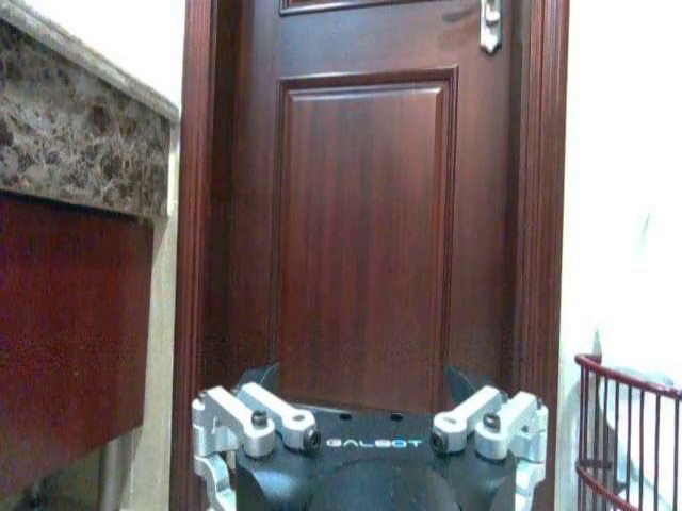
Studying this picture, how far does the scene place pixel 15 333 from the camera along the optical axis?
1.800 feet

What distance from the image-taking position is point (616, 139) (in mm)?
616

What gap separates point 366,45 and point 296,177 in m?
0.290

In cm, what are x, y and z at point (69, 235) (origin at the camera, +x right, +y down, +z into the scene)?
(-50.2, -3.6, 62.4)

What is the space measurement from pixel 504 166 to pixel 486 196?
0.060 metres

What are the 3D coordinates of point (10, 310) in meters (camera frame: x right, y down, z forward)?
(-0.525, 0.057, 0.539)

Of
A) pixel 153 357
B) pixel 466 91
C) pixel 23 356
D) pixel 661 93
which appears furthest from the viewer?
pixel 153 357

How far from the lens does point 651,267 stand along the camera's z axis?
599mm

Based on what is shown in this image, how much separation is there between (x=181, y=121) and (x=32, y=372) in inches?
18.56

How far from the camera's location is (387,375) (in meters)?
0.809

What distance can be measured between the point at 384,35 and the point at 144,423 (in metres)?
0.902

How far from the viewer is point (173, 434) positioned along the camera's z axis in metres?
0.803

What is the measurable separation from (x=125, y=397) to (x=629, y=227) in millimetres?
1044

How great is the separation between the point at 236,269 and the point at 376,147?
16.68 inches

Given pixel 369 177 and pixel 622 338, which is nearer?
pixel 622 338

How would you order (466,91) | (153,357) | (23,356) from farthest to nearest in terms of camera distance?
(153,357)
(466,91)
(23,356)

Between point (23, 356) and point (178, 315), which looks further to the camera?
point (178, 315)

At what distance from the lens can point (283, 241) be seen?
33.99 inches

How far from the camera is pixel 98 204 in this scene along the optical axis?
2.091 ft

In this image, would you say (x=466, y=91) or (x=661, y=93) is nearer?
(x=661, y=93)

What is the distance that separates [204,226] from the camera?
799 mm

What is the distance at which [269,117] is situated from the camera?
87.4 centimetres

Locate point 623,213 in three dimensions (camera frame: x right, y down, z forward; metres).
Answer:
(0.498, -0.065, 0.611)
